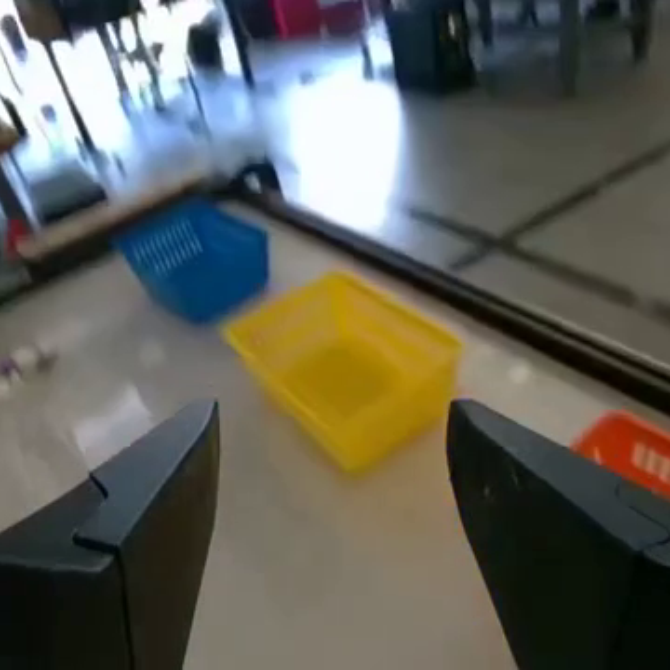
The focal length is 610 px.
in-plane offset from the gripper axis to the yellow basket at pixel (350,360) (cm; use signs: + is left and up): -3.8, -13.5
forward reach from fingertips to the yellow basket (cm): 35.0
